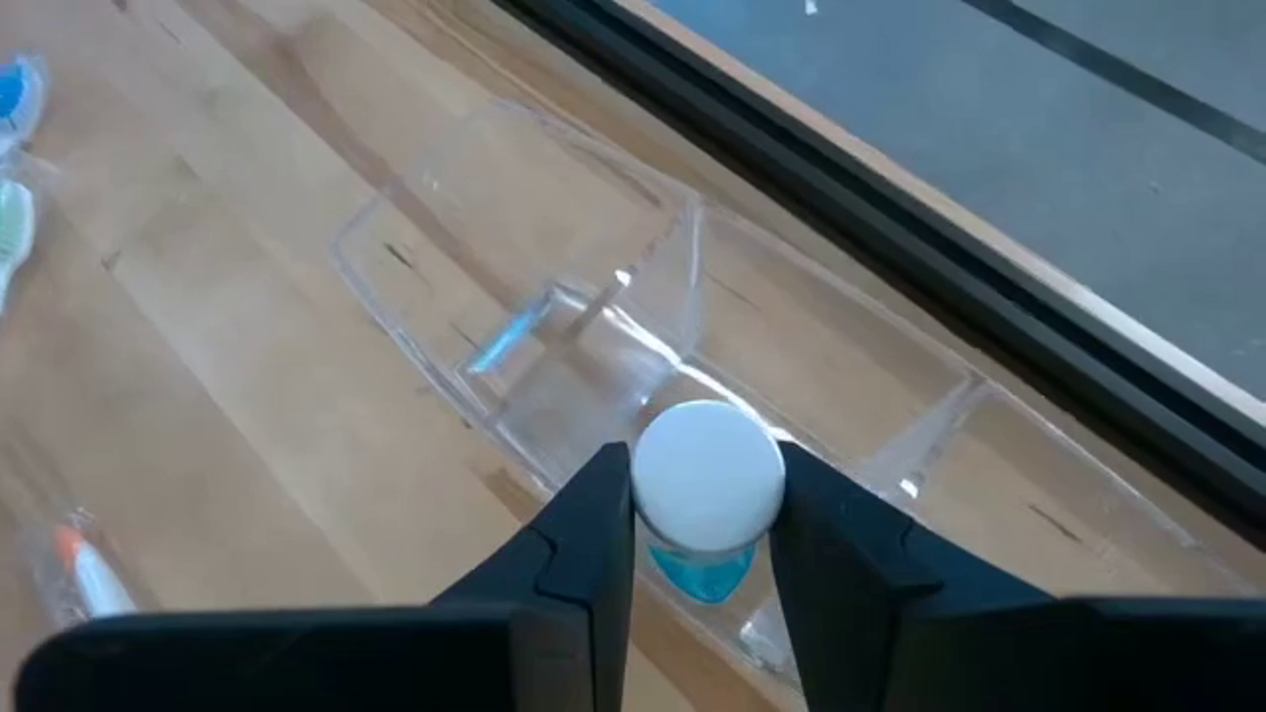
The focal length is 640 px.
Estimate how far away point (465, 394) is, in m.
0.203
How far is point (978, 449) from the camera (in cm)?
18.9
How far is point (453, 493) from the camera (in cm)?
19.0
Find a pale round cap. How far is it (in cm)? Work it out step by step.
Location: (709, 473)
Edge pixels: (632, 477), (784, 477)
Size in pixels = 784 − 632 = 152 px
Actual size ≈ 2.1 cm
Depth = focal length × actual size ÷ size in pixels = 640 × 2.1 ÷ 152 = 8.8 cm
